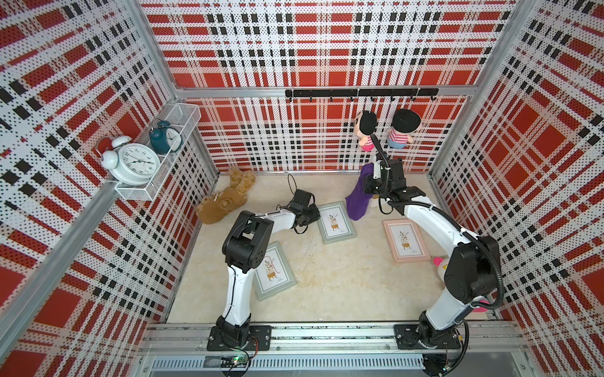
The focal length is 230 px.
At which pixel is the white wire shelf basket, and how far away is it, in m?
(184, 117), 0.921 m
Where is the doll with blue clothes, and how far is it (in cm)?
(404, 121), 93.9 cm
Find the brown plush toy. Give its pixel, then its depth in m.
(212, 208), 0.988 m
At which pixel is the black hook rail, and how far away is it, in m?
(411, 92), 0.901 m
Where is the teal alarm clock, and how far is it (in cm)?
(165, 139), 72.1 cm
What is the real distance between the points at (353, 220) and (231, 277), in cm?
58.7
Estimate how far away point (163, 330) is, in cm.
78.2
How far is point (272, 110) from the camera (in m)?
1.002
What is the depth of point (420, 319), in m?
0.690
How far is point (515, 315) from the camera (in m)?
0.780
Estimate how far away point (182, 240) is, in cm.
98.4
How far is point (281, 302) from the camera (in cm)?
82.7
